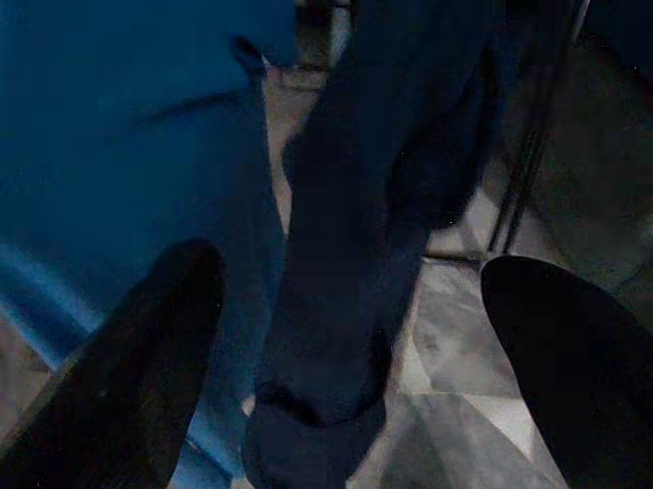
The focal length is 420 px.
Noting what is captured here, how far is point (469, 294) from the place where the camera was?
0.864m

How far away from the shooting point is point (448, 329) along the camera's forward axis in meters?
0.814

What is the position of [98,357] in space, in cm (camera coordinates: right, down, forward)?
(-3.3, 1.6, 5.8)

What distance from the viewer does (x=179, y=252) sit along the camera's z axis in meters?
0.086

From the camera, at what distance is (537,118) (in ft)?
2.422

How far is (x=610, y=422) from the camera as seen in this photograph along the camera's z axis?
0.198 ft

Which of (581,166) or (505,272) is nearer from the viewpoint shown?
(505,272)

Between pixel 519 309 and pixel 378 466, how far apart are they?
666mm

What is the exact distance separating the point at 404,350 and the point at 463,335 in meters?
0.127

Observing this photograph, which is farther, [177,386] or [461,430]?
[461,430]

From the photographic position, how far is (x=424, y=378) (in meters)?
0.753

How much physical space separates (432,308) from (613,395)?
80.6cm

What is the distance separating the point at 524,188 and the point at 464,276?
22.2cm

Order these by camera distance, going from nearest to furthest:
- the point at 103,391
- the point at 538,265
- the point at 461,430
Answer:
the point at 103,391 < the point at 538,265 < the point at 461,430

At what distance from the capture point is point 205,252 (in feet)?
0.291

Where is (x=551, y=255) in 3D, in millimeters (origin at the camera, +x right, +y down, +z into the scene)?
(502, 27, 932)

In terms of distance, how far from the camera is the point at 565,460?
7.2cm

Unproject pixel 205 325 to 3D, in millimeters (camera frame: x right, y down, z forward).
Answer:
(-26, 17, 88)

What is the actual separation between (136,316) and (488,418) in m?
0.779

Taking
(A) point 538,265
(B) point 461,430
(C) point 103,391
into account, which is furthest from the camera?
(B) point 461,430

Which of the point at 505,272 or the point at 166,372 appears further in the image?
the point at 505,272

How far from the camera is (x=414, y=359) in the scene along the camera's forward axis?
773 mm
